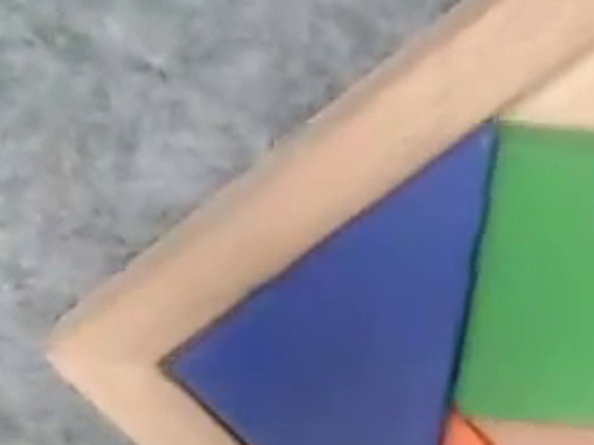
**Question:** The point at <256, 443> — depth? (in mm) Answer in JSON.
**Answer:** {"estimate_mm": 148}

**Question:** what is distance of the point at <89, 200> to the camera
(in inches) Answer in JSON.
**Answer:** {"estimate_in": 5.4}

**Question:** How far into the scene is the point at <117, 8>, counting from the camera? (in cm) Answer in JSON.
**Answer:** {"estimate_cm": 12.7}

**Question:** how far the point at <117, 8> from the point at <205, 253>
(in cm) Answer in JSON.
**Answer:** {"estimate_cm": 3.2}

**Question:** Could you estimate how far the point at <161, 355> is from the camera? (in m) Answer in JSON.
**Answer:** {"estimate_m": 0.141}

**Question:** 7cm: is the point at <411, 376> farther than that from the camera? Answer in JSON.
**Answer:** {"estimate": true}

